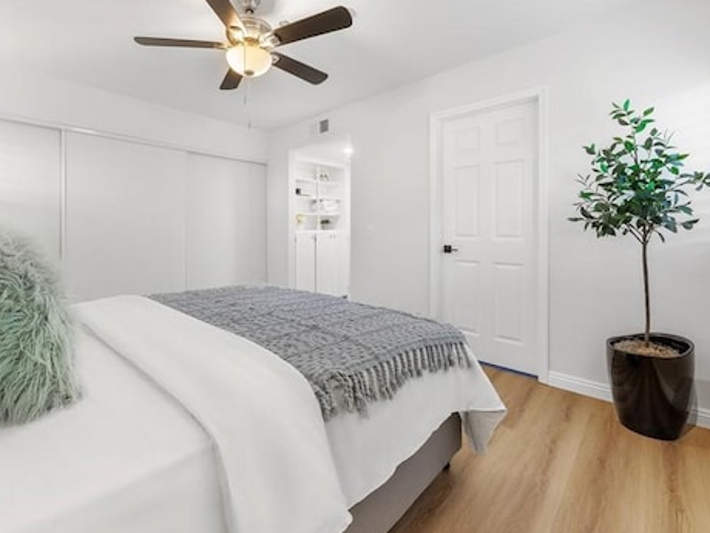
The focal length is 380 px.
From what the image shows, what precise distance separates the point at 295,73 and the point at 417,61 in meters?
1.16

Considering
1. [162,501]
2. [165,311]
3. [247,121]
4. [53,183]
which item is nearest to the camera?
[162,501]

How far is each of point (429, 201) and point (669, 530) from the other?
2389 mm

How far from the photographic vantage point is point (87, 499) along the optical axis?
60cm

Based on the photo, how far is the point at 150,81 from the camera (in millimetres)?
3069

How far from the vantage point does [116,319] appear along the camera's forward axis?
1.46m

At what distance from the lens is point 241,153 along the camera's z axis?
453cm

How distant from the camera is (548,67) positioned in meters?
2.76

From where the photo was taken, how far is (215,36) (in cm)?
242

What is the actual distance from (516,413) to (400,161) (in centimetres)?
220

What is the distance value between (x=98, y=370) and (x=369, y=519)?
0.96 metres

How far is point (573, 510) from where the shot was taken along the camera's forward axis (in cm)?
167

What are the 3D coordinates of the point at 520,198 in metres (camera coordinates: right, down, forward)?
(1.20, -0.52, 3.02)

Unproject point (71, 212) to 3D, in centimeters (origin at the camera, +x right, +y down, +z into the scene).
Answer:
(-264, -50, 316)

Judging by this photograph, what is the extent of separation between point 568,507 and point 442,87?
114 inches

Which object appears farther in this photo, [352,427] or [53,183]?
[53,183]

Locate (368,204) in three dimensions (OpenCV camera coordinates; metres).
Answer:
(0.10, -0.63, 3.83)

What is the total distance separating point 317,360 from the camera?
1.21m

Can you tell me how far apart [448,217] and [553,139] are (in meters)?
0.94

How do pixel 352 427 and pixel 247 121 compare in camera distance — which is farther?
pixel 247 121

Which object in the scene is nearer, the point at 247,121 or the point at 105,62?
the point at 105,62

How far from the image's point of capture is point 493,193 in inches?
124

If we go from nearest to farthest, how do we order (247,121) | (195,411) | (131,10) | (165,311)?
(195,411)
(165,311)
(131,10)
(247,121)
